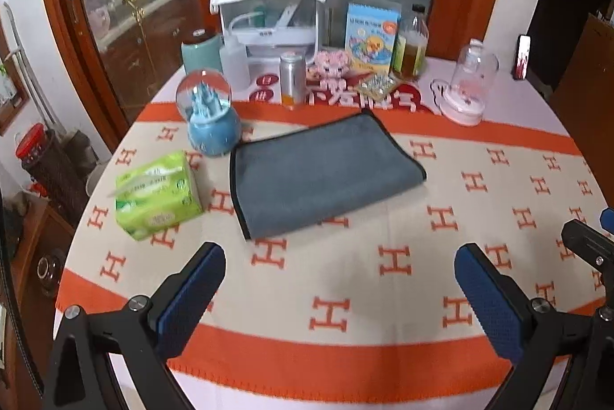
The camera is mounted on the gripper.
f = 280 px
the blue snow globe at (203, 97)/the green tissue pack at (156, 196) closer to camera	the green tissue pack
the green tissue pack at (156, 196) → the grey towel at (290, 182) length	207mm
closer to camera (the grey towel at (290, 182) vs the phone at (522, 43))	the grey towel
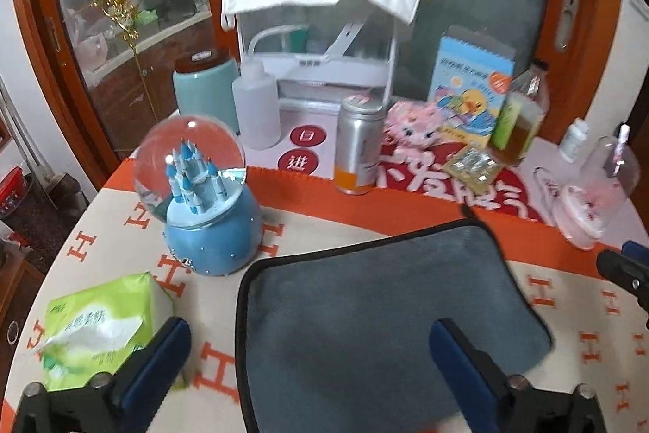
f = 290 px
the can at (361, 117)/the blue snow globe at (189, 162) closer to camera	the blue snow globe
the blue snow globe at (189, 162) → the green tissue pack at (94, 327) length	159mm
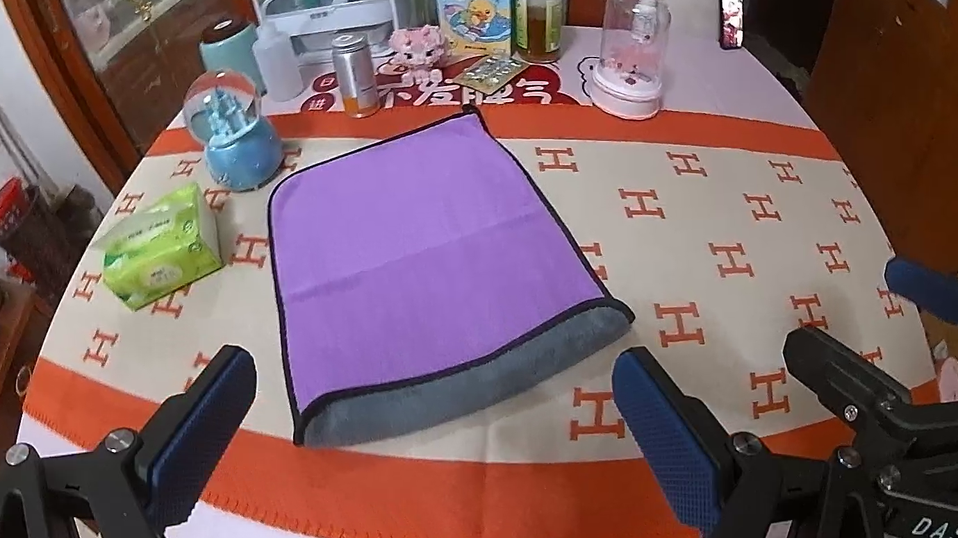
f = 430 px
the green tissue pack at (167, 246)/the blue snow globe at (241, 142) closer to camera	the green tissue pack
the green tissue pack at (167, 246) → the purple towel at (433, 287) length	276mm
